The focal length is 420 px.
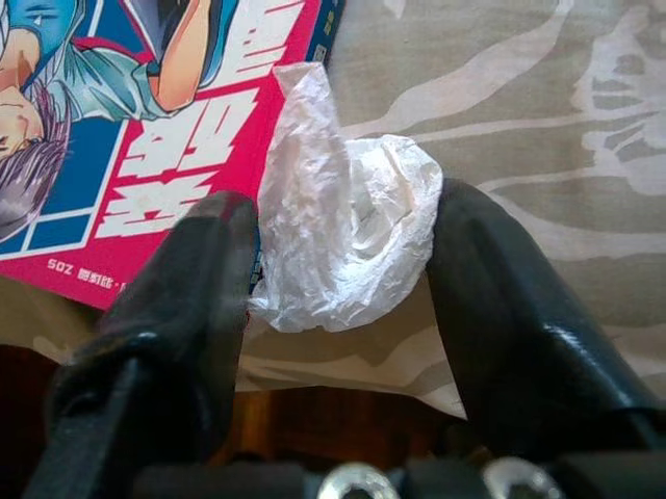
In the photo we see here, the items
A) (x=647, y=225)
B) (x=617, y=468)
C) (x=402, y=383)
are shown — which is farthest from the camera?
(x=402, y=383)

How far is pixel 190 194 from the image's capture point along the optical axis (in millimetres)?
111

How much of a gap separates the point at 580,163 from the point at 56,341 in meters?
0.18

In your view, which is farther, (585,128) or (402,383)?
(402,383)

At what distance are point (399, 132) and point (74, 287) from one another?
0.326 ft

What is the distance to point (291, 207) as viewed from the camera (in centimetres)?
9.5

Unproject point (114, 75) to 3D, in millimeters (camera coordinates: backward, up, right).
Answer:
(-120, 49, -62)

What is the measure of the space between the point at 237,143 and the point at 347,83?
3.4cm

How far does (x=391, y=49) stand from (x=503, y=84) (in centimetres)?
3.1

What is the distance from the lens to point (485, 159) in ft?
0.36

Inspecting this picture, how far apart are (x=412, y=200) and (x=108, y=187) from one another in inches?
3.31

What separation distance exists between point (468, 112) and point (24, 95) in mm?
129

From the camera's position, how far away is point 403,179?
0.10 m

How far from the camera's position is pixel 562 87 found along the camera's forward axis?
108mm

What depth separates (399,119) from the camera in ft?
0.37

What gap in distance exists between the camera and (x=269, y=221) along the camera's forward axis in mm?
100

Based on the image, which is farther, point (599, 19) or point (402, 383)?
point (402, 383)

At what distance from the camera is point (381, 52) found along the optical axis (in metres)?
0.11

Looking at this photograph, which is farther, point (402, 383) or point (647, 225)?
point (402, 383)

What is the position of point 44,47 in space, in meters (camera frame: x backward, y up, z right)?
(-0.126, 0.060, -0.086)

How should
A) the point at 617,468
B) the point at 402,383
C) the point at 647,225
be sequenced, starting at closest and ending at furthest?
the point at 617,468 < the point at 647,225 < the point at 402,383

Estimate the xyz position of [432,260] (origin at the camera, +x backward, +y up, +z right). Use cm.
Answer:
(-9.9, -0.3, 2.4)

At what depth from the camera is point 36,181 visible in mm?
123
